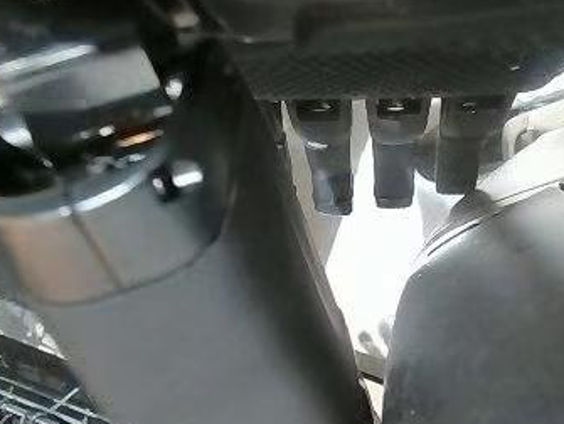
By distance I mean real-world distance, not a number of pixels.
the point at 433,86 distance from the point at 485,312:
36 mm
spatial distance the point at 308,342 to the point at 154,352:
18 mm
estimated 3D distance, the point at 549,73 to the point at 517,204:
57 mm
the point at 517,204 distance to camera:
121 mm
the point at 433,86 depth (from camera):
74 mm
proximity winner the point at 154,352 vs the point at 485,312:
The point at 154,352
